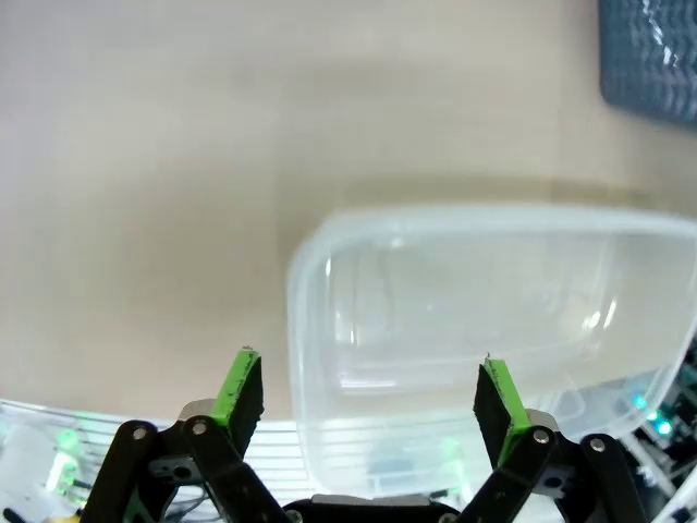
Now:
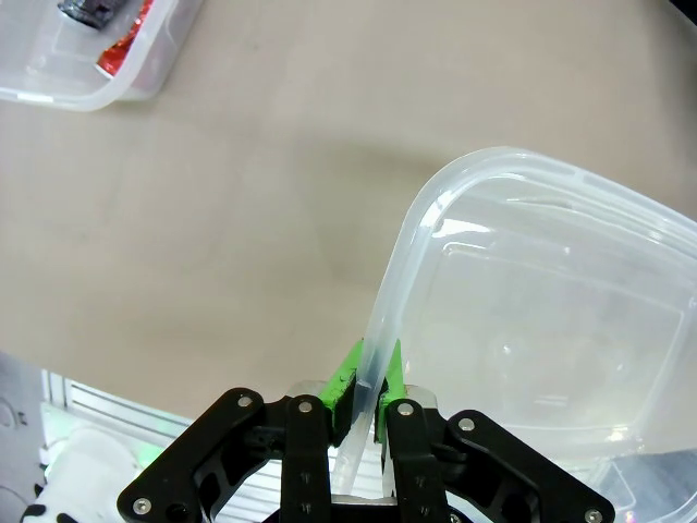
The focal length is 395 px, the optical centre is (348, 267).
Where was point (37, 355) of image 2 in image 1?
out of view
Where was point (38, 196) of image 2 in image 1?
out of view
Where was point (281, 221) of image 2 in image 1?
out of view
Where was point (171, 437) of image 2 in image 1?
[69, 417]
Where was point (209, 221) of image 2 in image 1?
out of view
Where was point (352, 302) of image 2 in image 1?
[55, 278]
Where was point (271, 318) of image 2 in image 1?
[15, 308]
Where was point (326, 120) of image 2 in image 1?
out of view
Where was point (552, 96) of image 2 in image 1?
out of view
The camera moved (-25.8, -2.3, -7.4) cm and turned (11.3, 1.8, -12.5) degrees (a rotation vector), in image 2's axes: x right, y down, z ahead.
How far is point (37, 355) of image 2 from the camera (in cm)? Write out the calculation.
Match in image 1: out of view, so can't triangulate
Depth ~ 31.9 cm
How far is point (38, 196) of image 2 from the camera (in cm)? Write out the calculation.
Match in image 1: out of view, so can't triangulate
Depth ~ 28.5 cm
